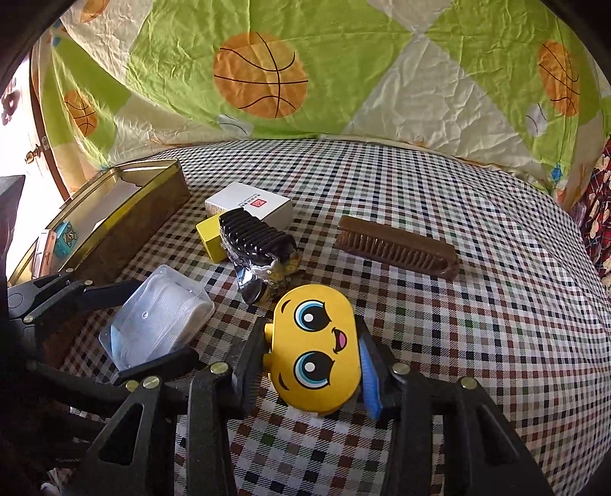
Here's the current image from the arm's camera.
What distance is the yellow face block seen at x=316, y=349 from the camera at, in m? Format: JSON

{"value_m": 0.094}

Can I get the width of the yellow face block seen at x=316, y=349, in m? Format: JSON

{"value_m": 0.039}

